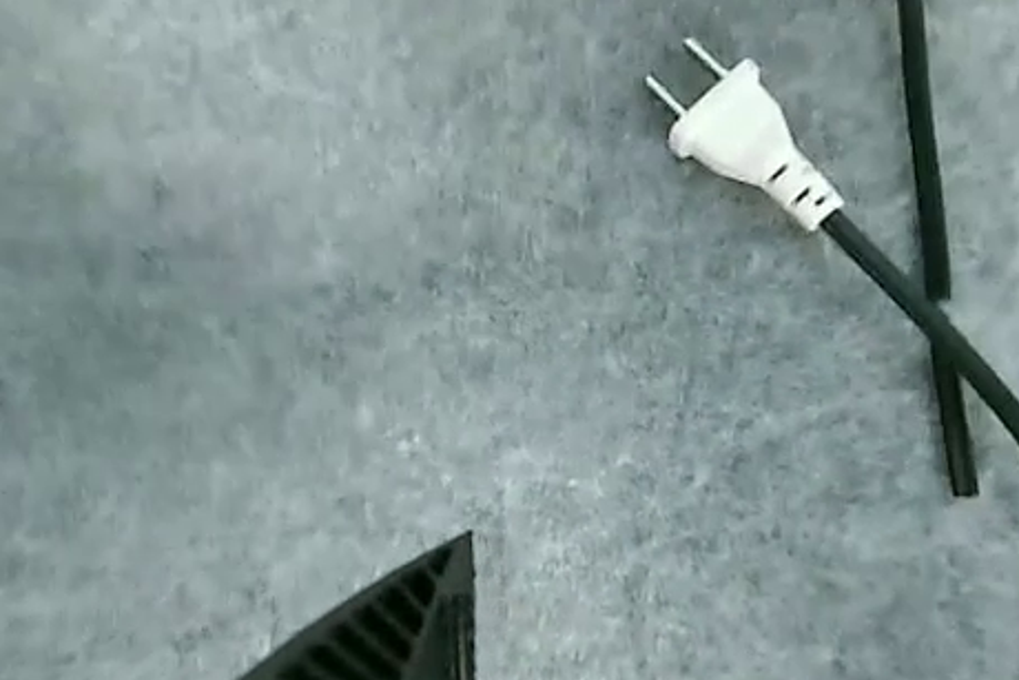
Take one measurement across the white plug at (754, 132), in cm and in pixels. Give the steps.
Actual size ≈ 2.0 cm
Edges: (703, 165), (783, 114)
Apparent size = √((783 − 703)² + (165 − 114)²) = 95 px
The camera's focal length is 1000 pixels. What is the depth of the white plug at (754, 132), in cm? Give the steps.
Distance = focal length × actual size ÷ apparent size = 1000 × 2.0 ÷ 95 = 21.1 cm
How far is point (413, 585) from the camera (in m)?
0.118
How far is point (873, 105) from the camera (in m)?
0.228
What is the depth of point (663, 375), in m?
0.229
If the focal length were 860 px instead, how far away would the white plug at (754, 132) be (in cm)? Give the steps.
Distance = focal length × actual size ÷ apparent size = 860 × 2.0 ÷ 95 = 18.1 cm
